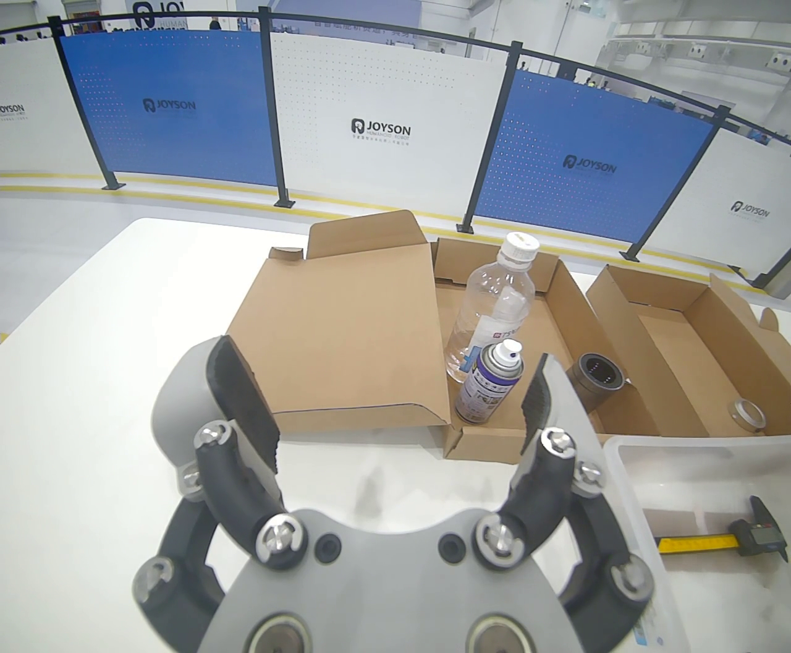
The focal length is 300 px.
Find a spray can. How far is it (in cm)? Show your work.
Location: (492, 383)
Edges: (472, 368), (509, 392)
Size in pixels = √((509 − 472)² + (392 − 368)²) = 44 px
Actual size ≈ 4.1 cm
Depth = focal length × actual size ÷ size in pixels = 300 × 4.1 ÷ 44 = 28.0 cm
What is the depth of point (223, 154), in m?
2.108
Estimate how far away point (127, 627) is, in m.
0.186
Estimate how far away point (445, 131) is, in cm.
191.4
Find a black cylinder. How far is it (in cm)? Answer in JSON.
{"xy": [596, 373], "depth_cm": 32.4}
